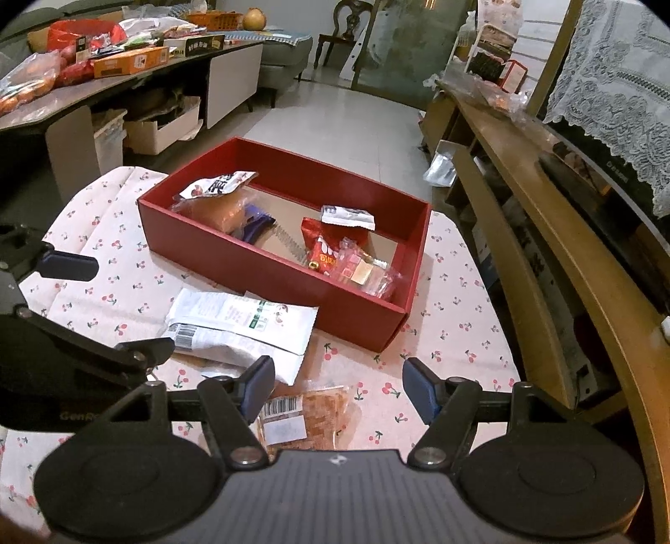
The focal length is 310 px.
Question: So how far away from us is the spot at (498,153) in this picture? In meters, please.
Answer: Approximately 0.50 m.

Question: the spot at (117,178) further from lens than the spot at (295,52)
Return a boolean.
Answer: False

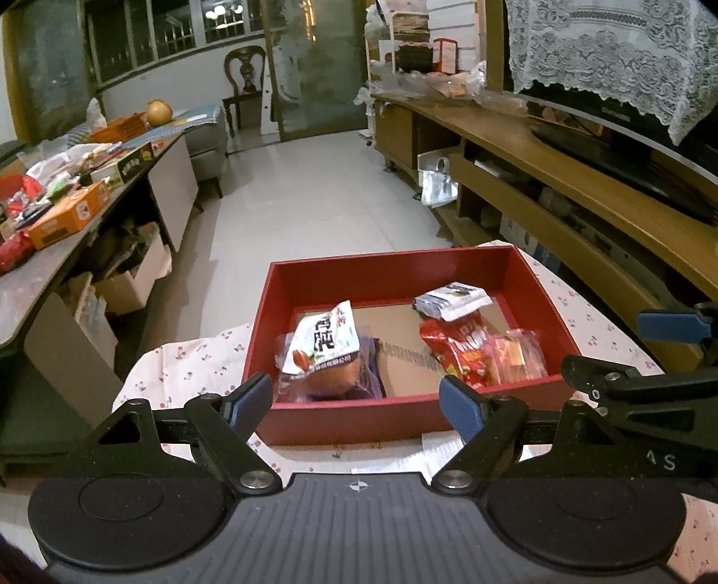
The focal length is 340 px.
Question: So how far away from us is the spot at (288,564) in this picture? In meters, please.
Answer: Approximately 0.04 m.

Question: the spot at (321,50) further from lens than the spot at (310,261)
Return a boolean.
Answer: True

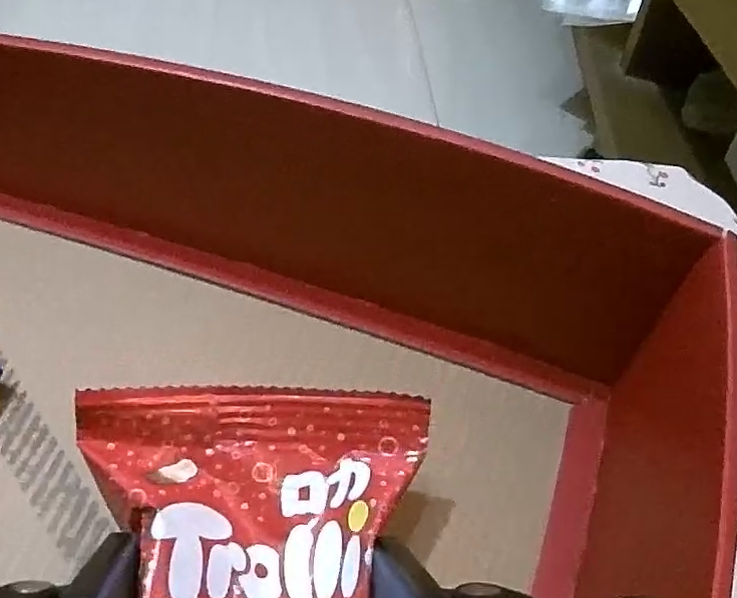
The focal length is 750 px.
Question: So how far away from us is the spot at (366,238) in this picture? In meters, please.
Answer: Approximately 0.21 m.

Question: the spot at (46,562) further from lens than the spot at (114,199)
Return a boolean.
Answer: False

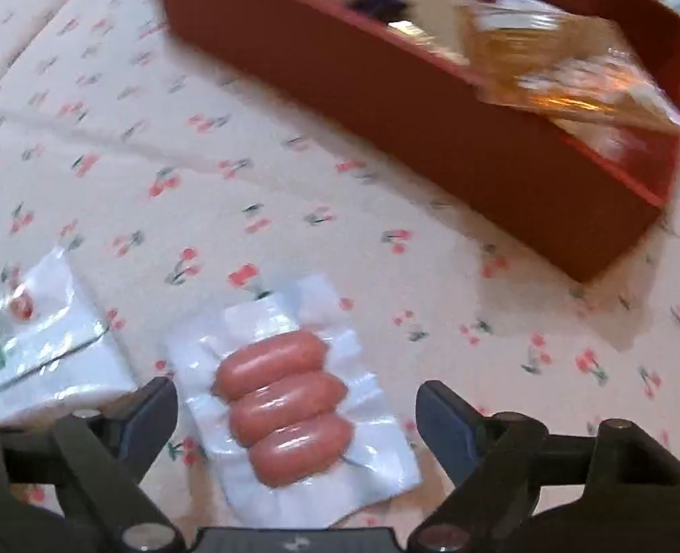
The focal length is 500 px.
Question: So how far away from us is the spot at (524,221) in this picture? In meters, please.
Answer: Approximately 0.22 m.

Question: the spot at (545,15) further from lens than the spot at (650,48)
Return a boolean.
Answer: False

